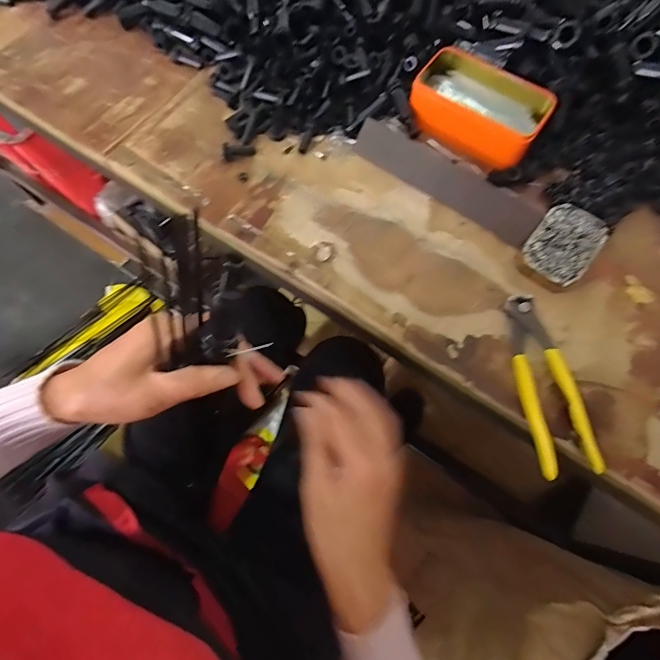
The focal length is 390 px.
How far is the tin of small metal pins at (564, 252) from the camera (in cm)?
39.9
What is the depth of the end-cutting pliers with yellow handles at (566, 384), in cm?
36.2
